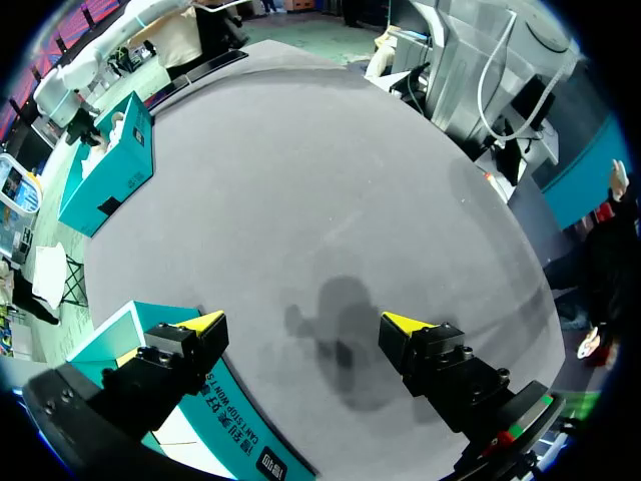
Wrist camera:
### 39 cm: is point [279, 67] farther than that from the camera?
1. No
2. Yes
2

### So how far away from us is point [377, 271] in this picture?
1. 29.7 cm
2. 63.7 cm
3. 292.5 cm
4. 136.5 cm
1

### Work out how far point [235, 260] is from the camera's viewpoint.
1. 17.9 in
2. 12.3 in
2

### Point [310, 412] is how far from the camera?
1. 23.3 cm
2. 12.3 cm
1

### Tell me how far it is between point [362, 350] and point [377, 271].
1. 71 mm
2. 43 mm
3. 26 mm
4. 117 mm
4

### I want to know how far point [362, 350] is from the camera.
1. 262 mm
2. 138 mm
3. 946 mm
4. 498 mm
1

